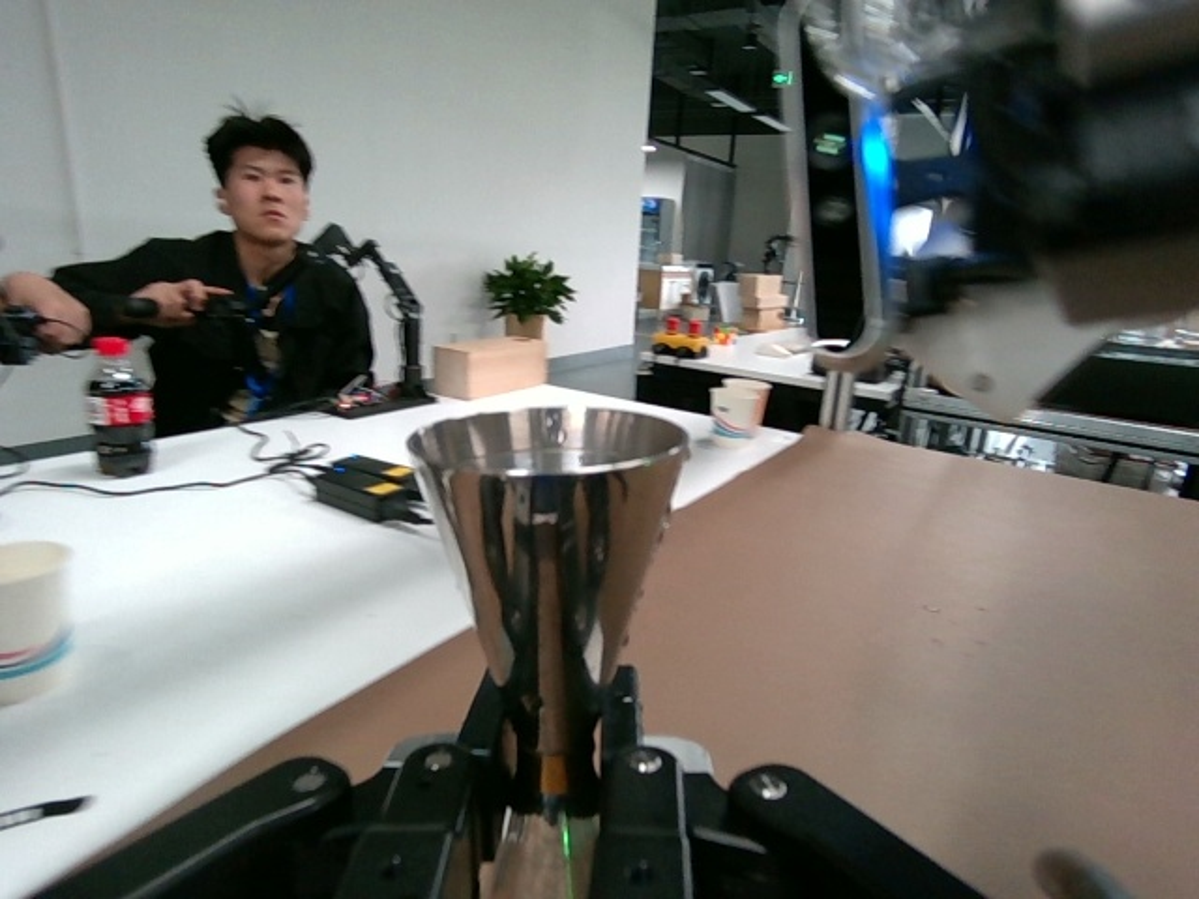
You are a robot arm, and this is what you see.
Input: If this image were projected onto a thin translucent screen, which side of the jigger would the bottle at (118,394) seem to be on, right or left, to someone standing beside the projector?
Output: left
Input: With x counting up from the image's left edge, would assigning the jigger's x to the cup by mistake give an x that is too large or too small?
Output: too large
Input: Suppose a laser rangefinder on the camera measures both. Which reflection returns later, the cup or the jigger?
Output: the cup
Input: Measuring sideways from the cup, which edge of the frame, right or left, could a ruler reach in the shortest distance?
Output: left
